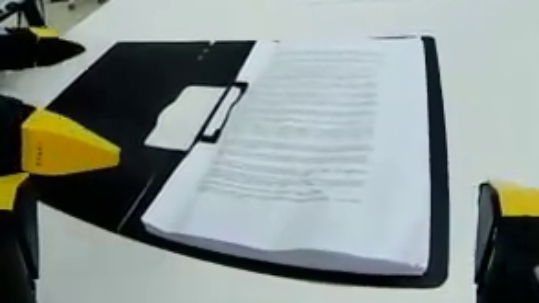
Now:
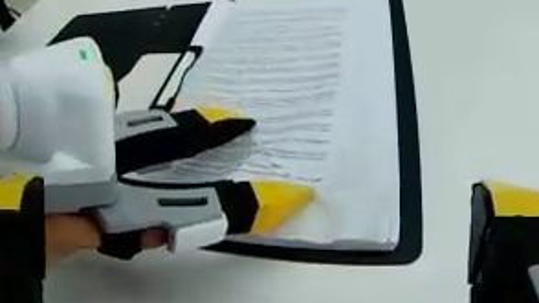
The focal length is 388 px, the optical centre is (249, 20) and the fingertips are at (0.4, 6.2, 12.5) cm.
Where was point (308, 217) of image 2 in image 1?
[344, 242]
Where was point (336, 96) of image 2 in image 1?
[374, 132]
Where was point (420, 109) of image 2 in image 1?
[450, 147]
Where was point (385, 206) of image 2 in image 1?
[417, 235]
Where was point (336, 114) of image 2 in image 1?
[373, 149]
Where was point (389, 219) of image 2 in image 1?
[419, 247]
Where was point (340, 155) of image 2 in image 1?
[376, 185]
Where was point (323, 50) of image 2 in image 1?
[362, 89]
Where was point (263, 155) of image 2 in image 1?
[304, 183]
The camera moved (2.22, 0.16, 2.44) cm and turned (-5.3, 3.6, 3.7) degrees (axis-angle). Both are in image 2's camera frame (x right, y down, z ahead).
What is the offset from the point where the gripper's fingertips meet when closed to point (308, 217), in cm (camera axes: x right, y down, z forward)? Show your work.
Match in image 1: (344, 242)
Lens distortion: too large to triangulate
Depth by eye: about 21.3 cm
Right of the camera: about 3.6 cm
Down from the camera: about 12.0 cm
Offset = (right, down, depth) - fingertips = (3.6, 12.0, 21.3) - (0.4, 6.2, 12.5) = (3.2, 5.8, 8.8) cm
Between the fingers? no
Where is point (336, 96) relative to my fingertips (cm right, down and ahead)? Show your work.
Match in image 1: (374, 132)
Lens distortion: too large to triangulate
Depth by eye: about 29.8 cm
Right of the camera: about 6.9 cm
Down from the camera: about 6.0 cm
Offset = (right, down, depth) - fingertips = (6.9, 6.0, 29.8) - (0.4, 6.2, 12.5) = (6.5, -0.2, 17.3) cm
Between the fingers? no
